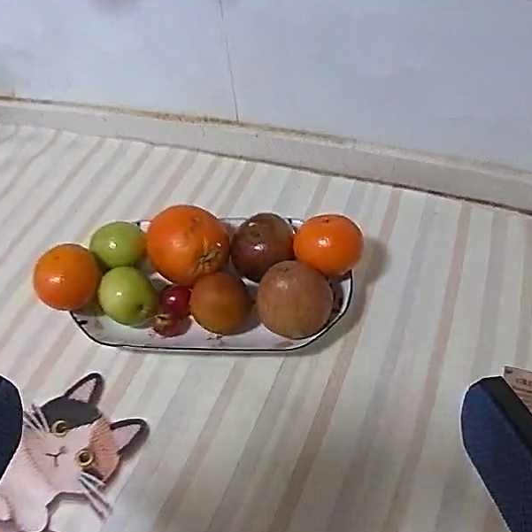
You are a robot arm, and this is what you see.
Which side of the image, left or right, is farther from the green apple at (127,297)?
right
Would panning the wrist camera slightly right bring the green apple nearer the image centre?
no
